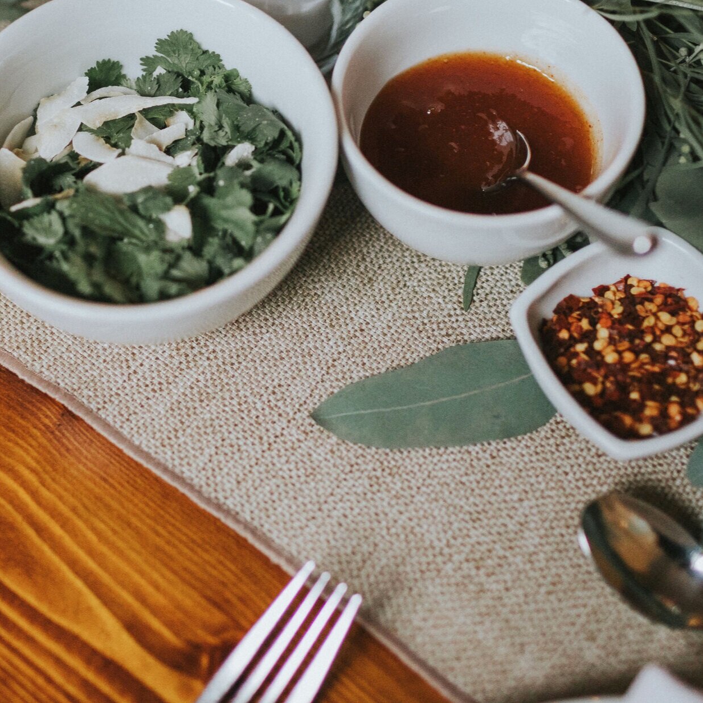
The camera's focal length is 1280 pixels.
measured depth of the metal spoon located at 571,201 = 17 in
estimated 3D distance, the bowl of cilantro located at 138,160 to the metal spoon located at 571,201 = 6 in
